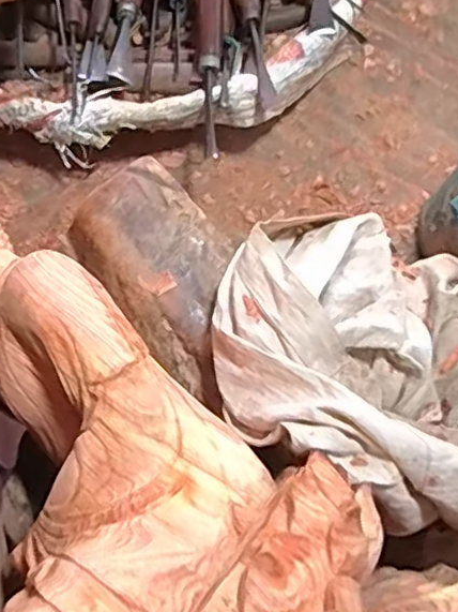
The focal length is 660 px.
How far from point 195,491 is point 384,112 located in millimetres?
396

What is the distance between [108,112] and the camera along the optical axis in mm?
467

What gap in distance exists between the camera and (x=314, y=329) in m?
0.37

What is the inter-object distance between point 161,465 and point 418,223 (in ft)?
1.04

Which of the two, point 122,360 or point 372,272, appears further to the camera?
point 372,272

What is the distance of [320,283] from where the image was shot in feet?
1.32

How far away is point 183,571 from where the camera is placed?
0.852 ft

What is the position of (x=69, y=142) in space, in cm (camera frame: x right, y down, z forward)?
(-12.0, -12.4, 47.4)

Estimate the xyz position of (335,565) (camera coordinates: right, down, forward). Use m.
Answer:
(0.039, 0.097, 0.271)

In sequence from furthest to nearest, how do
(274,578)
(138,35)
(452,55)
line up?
(452,55) → (138,35) → (274,578)

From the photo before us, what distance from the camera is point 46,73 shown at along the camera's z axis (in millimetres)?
490

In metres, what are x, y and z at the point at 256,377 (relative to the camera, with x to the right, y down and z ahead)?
(0.014, 0.038, 0.371)

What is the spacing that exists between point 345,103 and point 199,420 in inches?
13.80

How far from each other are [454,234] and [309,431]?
21.4 cm

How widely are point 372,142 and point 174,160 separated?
166 millimetres

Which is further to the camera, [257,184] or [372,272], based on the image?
[257,184]

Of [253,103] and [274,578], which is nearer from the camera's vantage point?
[274,578]

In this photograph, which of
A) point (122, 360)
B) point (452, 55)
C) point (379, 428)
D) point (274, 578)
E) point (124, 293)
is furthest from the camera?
point (452, 55)

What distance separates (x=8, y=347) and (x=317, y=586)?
0.574ft

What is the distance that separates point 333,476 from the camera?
326mm

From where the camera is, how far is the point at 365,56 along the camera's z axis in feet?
1.87

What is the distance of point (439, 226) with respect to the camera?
1.609ft

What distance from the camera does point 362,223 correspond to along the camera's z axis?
43.9 centimetres
